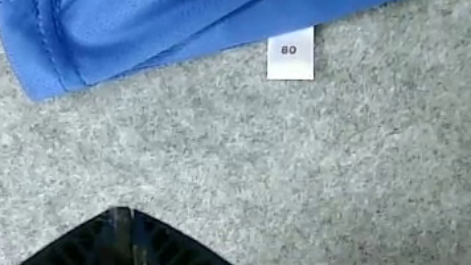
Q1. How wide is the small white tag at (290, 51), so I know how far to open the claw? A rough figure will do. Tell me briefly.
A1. About 14 millimetres across.

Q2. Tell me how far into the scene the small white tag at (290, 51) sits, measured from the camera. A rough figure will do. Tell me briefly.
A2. 190 millimetres or so.

